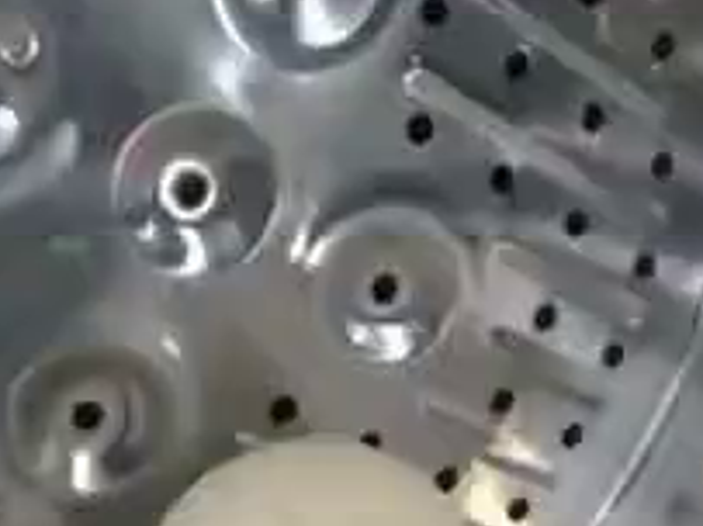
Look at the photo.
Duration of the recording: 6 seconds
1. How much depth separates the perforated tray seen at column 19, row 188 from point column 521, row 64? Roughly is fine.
~5 centimetres.
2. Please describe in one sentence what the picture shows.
The picture shows a close view of a shiny grey surface with many small dark holes, several round raised or recessed features, and a smooth pale rounded object at the bottom edge.
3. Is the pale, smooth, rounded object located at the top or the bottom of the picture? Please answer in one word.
Bottom
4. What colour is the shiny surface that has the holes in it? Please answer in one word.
Grey
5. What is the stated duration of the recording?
The stated duration of the recording is 6 seconds.
